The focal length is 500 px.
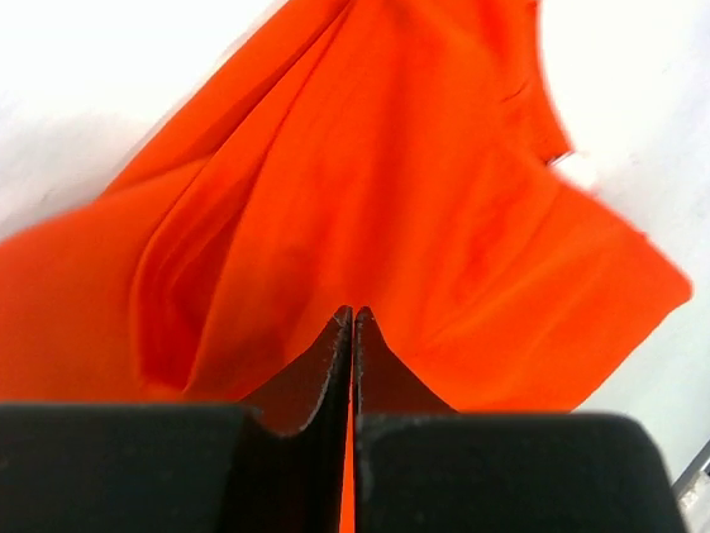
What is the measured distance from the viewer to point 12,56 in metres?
0.133

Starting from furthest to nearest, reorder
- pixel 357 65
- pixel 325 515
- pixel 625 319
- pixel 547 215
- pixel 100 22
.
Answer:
pixel 625 319 > pixel 547 215 > pixel 357 65 > pixel 100 22 > pixel 325 515

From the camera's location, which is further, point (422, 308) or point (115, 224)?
point (422, 308)

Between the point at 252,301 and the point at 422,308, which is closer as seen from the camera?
the point at 252,301

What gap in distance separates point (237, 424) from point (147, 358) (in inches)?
5.09

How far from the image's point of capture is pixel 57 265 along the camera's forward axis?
14.0cm

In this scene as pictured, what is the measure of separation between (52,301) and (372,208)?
0.100 meters

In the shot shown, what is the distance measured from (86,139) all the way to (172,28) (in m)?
0.042

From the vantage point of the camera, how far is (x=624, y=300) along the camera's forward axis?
21.7 centimetres

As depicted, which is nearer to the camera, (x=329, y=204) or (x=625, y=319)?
(x=329, y=204)

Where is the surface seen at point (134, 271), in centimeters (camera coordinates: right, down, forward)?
(-6.4, 0.1, 14.6)

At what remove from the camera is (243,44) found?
0.495ft

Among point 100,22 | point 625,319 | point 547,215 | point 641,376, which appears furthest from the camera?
point 641,376

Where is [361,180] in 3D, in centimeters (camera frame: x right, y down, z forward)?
(0.2, -2.9, 16.7)

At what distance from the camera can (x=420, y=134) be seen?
166 millimetres

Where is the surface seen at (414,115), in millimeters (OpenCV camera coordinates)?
(20, -51, 165)

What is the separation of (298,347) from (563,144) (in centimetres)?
15.2

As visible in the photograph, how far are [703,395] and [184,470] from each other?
40.3 centimetres

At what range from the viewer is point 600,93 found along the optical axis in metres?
0.227

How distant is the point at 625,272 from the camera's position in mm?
214

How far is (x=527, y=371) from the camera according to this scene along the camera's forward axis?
0.204 metres

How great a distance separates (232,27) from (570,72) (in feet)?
0.492

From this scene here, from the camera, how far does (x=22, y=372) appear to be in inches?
5.60
